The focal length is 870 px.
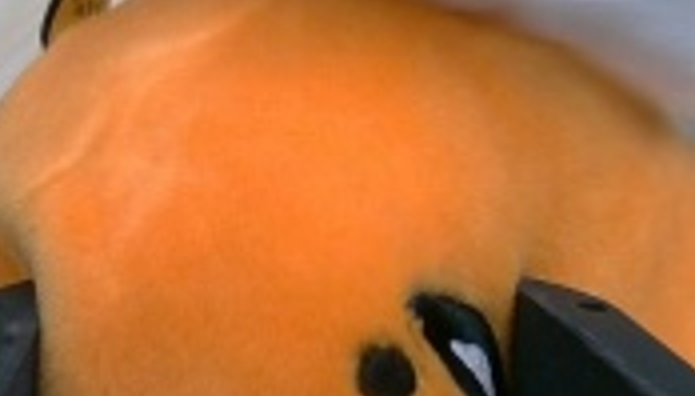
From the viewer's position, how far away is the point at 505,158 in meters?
0.099

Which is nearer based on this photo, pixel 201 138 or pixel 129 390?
pixel 129 390

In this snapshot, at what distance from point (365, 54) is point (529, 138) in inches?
0.82

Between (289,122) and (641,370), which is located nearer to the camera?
(641,370)

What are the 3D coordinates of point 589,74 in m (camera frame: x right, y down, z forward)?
(0.027, -0.014, 0.107)

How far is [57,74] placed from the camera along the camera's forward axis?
0.310 ft

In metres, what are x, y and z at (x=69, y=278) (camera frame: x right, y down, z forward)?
(-0.026, 0.007, 0.080)

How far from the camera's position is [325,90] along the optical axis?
0.093m

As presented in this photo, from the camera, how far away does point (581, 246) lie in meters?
0.103

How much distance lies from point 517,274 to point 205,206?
0.035 meters

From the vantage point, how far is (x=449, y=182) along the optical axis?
0.307ft

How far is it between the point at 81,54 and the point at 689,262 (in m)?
0.077

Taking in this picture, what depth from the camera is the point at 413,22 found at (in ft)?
0.331

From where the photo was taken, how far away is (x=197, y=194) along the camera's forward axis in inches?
3.27

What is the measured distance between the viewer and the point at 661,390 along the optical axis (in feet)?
0.253

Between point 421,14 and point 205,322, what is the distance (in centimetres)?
4.4

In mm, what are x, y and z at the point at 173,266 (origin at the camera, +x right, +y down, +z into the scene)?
(-16, 6, 80)

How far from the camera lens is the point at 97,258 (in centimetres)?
8.0

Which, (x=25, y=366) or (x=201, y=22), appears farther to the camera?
(x=201, y=22)

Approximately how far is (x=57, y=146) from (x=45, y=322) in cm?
1.9
